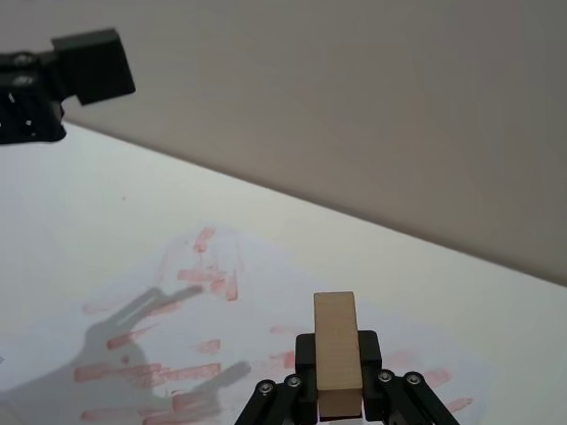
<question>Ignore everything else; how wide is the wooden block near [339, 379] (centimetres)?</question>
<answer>1.7 cm.</answer>
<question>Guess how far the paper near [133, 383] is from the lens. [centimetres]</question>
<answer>26.6 cm.</answer>
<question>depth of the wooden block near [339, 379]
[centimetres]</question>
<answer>15.7 cm.</answer>
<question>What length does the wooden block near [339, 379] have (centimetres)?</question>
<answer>5.1 cm.</answer>
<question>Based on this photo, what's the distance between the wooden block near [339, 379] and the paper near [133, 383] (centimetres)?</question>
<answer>17.7 cm.</answer>
